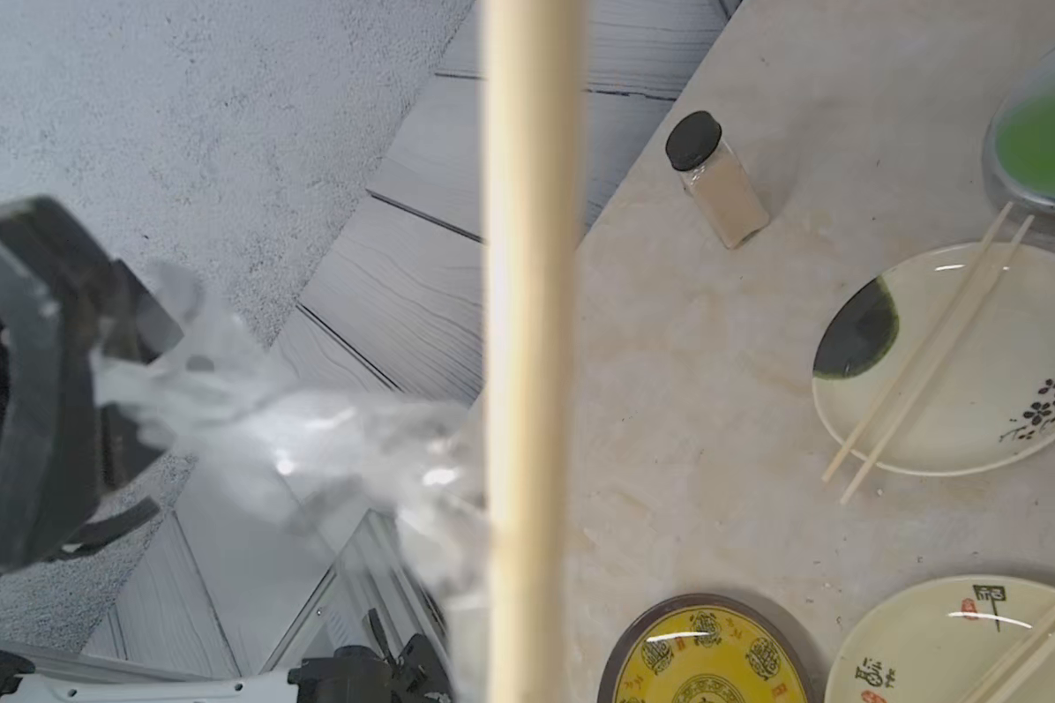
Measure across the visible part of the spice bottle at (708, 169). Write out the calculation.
True size ≈ 10.7 cm
Edge pixels: (682, 119), (745, 237)
Size in the image = sqrt((745 - 682)^2 + (237 - 119)^2) = 134 px
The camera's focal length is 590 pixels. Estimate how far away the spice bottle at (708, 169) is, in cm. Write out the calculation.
Distance = focal length * true size / size in the image = 590 * 10.7 / 134 = 47.1 cm
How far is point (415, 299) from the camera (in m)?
0.661
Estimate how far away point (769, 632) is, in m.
0.366
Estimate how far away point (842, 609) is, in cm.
35.9
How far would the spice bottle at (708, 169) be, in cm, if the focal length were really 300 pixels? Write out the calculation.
Distance = focal length * true size / size in the image = 300 * 10.7 / 134 = 24.0 cm
